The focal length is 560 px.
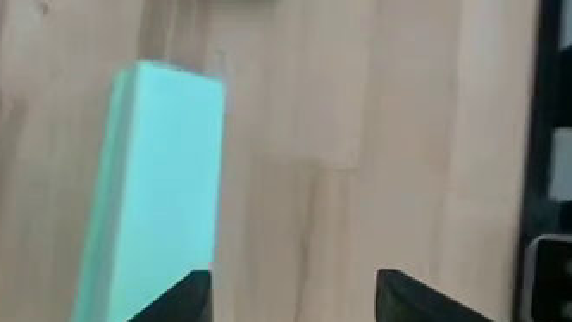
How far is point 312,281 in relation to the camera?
219 millimetres

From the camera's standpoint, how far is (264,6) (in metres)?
0.22

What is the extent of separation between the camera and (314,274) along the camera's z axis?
21.9 centimetres

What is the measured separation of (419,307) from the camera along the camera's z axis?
0.09 metres

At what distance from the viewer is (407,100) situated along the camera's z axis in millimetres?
243

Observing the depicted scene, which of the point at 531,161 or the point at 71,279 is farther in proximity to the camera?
the point at 531,161

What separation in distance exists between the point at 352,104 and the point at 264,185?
5.1cm

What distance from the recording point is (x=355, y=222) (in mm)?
229

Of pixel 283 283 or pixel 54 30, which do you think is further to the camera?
pixel 283 283

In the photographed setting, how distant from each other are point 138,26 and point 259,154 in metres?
0.06

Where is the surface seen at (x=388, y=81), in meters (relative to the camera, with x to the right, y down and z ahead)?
(0.042, -0.033, 0.240)

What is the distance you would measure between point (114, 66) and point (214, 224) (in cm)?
7.2

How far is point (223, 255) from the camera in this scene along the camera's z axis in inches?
8.00

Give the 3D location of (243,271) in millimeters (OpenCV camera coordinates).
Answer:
(-16, 41, 206)

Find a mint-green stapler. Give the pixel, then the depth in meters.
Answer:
[145, 212], 0.148 meters

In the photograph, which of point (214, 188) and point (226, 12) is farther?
point (226, 12)

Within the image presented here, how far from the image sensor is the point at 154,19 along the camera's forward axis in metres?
0.20
